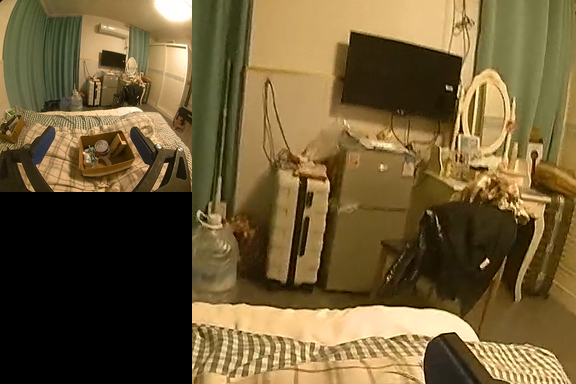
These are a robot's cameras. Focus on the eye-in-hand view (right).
(1) Need depth of point (x=284, y=124) from the camera.
1. 0.59 m
2. 0.30 m
3. 2.33 m
4. 1.17 m
Solution: 3
(2) From this vantage point, how far off is point (x=263, y=93)?
1. 2.26 m
2. 1.43 m
Solution: 1
(3) How far away from the viewer does point (x=281, y=128) sit?
1. 1.14 m
2. 2.33 m
Solution: 2
(4) Tell me how much more distant point (x=270, y=100) is than point (x=412, y=314).
1. 2.15 m
2. 0.79 m
3. 3.54 m
4. 1.30 m
Solution: 4
(5) How distant is point (x=496, y=112) from point (x=270, y=100)?
1. 2.71 m
2. 1.44 m
Solution: 2
(6) How far does point (x=454, y=110) lie from the point of view of this shot?
1. 0.87 m
2. 2.57 m
3. 4.41 m
4. 1.50 m
Solution: 2
(7) How far away from the viewer does point (x=496, y=112) sit?
1. 1.39 m
2. 2.64 m
Solution: 2
